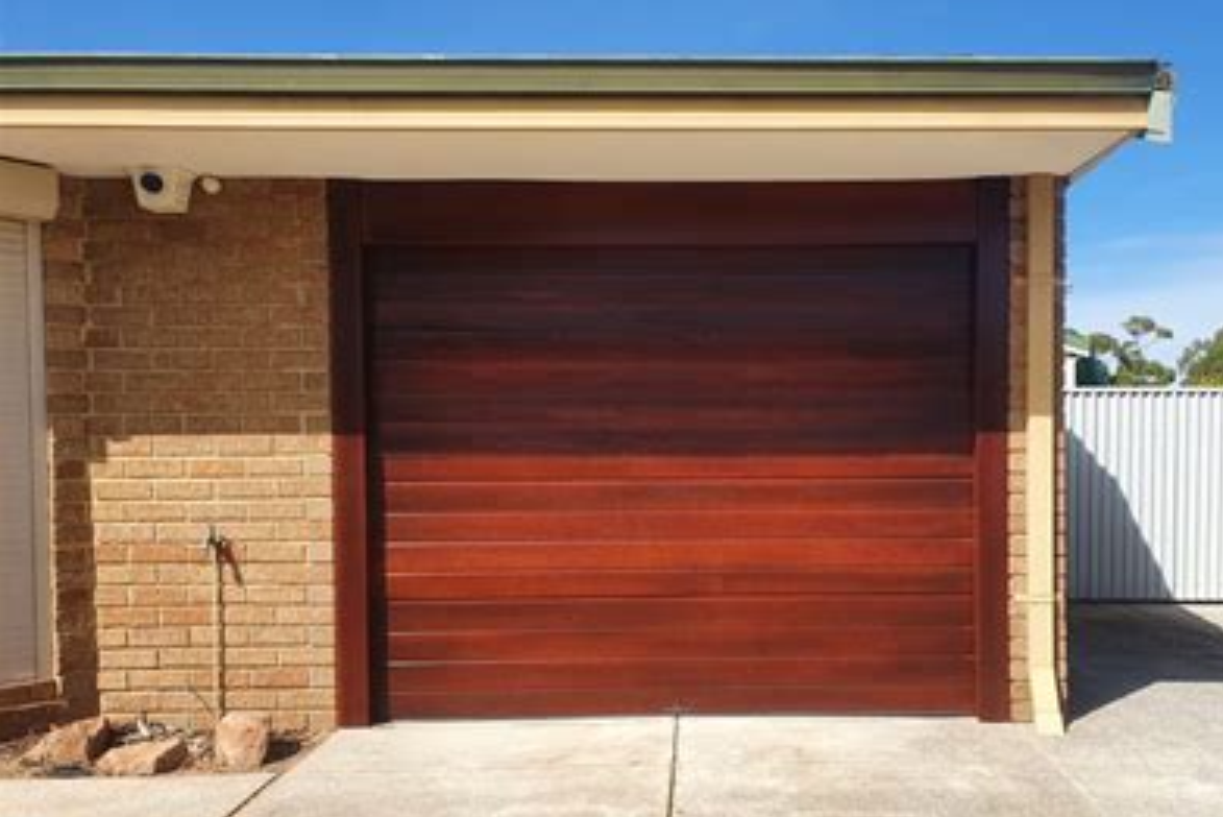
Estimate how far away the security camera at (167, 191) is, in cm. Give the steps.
Edge pixels: (130, 179), (195, 179)
Physical size ≈ 32.4 cm
Apparent size = 195 − 130 = 65 px
Focal length ≈ 1060 px
Depth = focal length × physical size ÷ apparent size = 1060 × 32.4 ÷ 65 = 528.4 cm
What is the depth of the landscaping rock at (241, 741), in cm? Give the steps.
Edge pixels: (242, 711), (242, 772)
Physical size ≈ 29.6 cm
Apparent size = 772 − 711 = 61 px
Depth = focal length × physical size ÷ apparent size = 1060 × 29.6 ÷ 61 = 514.4 cm
